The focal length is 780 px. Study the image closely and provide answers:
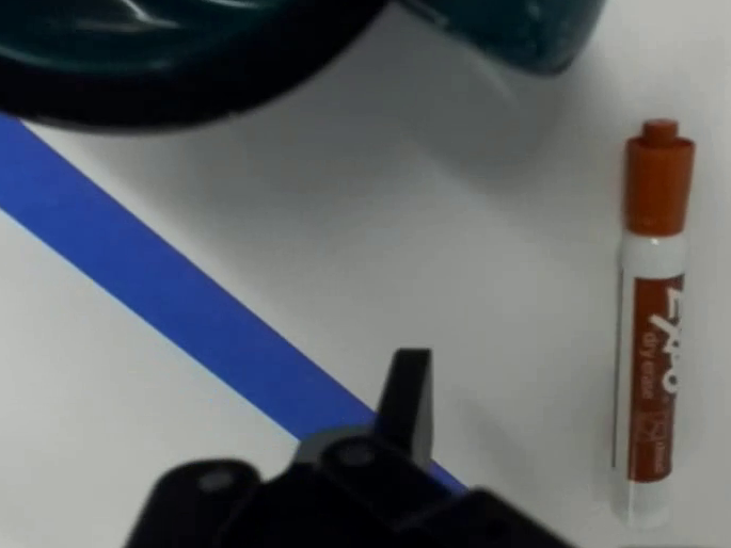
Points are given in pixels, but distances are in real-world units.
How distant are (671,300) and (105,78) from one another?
14.7 centimetres

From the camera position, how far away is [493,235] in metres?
0.213

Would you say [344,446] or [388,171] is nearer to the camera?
[344,446]

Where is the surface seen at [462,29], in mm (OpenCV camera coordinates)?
(16, -41, 131)

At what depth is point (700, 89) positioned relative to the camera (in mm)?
191

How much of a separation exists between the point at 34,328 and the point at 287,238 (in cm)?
8.0

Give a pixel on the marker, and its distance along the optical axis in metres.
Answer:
(652, 352), 0.204 metres

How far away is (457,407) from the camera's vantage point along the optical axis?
0.233m

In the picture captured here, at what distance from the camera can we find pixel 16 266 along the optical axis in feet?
0.774

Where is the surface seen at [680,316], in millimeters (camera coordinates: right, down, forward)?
(86, 12, 204)

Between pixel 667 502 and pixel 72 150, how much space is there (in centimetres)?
19.6

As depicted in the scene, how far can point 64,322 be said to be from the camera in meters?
0.240

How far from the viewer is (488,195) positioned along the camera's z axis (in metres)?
0.209

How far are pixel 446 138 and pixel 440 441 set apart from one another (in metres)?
0.093

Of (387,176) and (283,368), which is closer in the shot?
(387,176)

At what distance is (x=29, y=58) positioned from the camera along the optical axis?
12.0 cm

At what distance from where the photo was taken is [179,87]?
122 millimetres

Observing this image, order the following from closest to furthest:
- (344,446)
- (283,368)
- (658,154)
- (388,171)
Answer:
(344,446) < (658,154) < (388,171) < (283,368)
